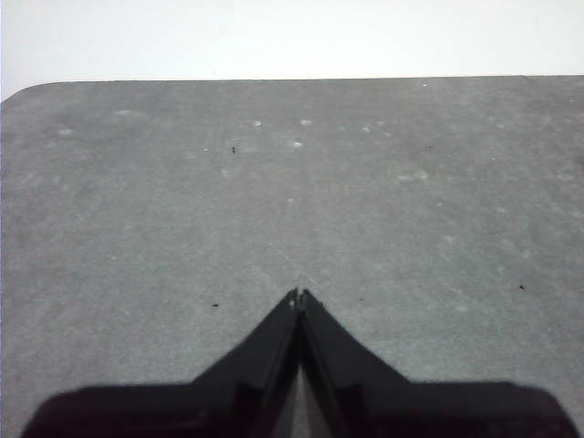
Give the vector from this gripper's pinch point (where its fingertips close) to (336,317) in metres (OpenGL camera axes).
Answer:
(0.025, -0.038, -0.142)

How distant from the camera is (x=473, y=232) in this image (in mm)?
356

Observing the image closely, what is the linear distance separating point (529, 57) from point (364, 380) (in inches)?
33.08

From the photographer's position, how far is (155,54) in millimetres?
680

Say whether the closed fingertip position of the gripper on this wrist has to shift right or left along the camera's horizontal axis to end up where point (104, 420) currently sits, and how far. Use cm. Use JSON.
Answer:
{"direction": "left", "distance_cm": 2.4}

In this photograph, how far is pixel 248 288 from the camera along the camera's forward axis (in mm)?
295

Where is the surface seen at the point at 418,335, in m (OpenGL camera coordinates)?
(0.075, -0.073, -0.263)

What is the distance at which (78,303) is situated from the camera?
0.28 metres

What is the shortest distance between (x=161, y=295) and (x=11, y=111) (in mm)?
466

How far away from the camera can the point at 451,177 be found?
1.428 feet

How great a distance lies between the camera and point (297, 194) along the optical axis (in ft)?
1.32

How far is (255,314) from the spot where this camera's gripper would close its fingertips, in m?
0.15

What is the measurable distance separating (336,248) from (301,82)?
457 millimetres

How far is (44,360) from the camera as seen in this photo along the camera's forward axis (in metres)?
0.24

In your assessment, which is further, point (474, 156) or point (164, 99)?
point (164, 99)

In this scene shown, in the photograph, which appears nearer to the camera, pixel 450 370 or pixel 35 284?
pixel 450 370

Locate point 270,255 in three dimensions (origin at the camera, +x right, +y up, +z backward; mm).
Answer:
(-22, -29, -326)

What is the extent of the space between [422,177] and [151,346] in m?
0.31

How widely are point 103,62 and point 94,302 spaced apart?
537 mm

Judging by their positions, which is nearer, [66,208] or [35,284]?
[35,284]

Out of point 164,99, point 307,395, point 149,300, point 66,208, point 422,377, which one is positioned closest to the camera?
point 307,395

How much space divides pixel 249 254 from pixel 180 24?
49.5 centimetres

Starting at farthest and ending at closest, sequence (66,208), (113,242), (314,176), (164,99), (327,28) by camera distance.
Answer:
(327,28) > (164,99) > (314,176) > (66,208) > (113,242)

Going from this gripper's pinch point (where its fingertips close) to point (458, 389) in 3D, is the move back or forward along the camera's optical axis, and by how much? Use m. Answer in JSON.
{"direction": "back", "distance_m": 0.076}

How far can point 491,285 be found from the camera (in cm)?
30.2

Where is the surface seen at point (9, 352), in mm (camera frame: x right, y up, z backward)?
(-173, -80, -248)

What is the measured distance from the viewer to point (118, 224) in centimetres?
35.8
